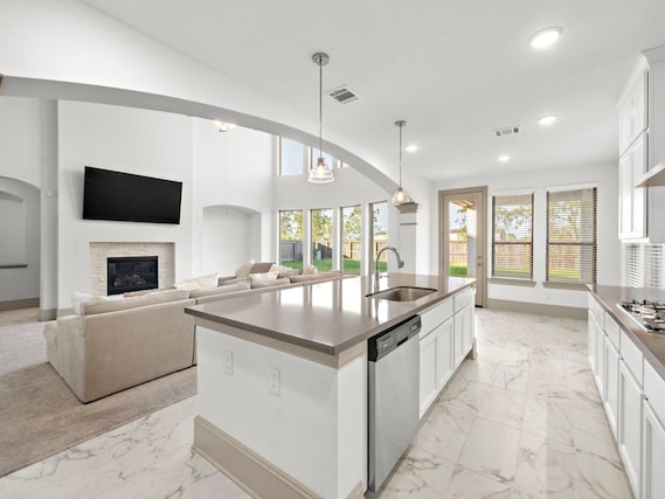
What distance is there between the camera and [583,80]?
2467mm

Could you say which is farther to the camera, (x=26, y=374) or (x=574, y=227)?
(x=574, y=227)

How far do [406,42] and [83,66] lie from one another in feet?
6.99

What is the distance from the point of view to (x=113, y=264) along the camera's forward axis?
241 inches

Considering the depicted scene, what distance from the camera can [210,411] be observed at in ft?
6.08

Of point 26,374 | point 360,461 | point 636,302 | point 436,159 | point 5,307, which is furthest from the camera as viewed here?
point 5,307

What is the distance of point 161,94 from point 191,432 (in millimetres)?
2470

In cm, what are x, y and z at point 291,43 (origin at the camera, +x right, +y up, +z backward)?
(-29, 150, -220)

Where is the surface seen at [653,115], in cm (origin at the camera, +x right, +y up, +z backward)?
(223, 93, -195)

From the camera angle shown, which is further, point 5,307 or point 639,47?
point 5,307

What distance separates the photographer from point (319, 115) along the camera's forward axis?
10.8 ft

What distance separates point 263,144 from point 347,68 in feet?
23.6

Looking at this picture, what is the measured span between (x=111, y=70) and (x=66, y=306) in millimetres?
5072

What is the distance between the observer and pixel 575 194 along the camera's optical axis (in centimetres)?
515

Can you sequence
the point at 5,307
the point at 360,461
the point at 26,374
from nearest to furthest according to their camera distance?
the point at 360,461, the point at 26,374, the point at 5,307

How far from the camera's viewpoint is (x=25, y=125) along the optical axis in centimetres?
529

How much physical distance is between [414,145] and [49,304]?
21.7ft

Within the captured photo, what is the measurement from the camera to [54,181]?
546 cm

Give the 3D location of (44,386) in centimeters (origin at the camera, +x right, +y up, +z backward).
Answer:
(-262, -125, -286)

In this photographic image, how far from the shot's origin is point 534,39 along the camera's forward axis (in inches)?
79.4

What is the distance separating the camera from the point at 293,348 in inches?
54.3

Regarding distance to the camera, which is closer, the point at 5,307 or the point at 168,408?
the point at 168,408

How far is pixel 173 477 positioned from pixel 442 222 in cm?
609
